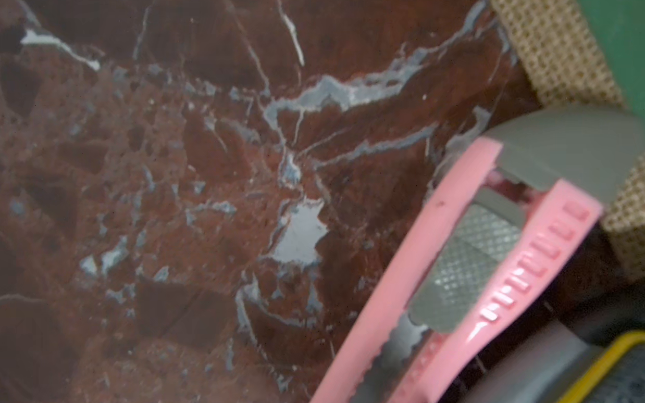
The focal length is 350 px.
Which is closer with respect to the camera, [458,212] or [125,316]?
[458,212]

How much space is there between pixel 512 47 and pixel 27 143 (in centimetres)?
14.7

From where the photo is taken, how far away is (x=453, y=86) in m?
0.098

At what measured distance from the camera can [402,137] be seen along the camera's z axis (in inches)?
3.93

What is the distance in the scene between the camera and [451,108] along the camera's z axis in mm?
98

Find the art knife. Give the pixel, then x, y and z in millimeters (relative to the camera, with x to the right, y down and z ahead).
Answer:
(456,297), at (33, 23, 87)

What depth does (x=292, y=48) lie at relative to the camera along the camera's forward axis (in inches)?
3.99

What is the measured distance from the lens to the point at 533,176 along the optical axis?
0.273 ft

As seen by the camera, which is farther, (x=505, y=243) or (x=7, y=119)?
(x=7, y=119)

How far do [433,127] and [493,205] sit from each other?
26mm

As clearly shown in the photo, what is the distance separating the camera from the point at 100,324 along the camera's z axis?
113 millimetres

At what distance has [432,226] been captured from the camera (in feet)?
0.292

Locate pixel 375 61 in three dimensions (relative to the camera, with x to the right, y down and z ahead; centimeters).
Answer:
(1.4, -3.6, 9.9)

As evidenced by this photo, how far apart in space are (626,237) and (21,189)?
180 millimetres

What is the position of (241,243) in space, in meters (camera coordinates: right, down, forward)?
(-0.025, 0.012, 0.106)

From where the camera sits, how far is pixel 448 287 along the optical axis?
0.087m

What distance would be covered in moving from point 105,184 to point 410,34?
0.328ft

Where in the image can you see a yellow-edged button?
[617,393]

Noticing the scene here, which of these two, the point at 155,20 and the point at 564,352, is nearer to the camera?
the point at 564,352
